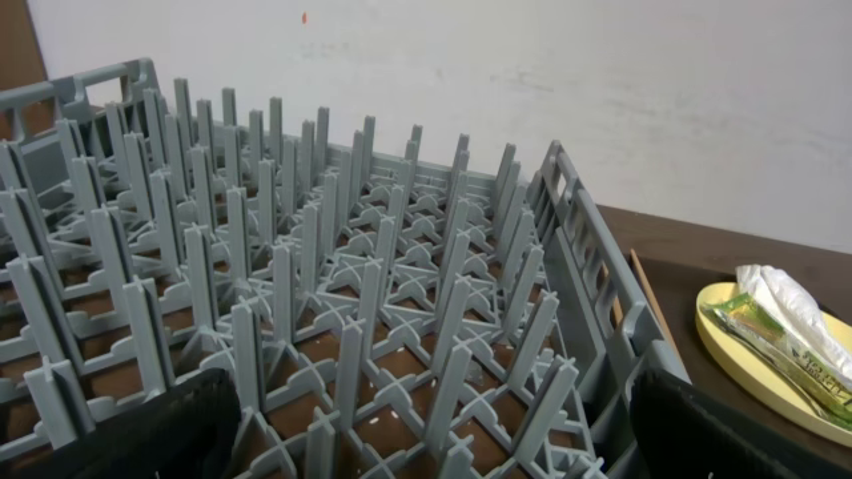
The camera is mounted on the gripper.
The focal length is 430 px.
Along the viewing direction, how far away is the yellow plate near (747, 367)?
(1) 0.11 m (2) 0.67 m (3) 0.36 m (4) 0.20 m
(3) 0.36 m
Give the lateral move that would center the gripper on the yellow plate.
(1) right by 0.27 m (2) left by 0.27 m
(1) right by 0.27 m
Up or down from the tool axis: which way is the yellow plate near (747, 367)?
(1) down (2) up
(1) down
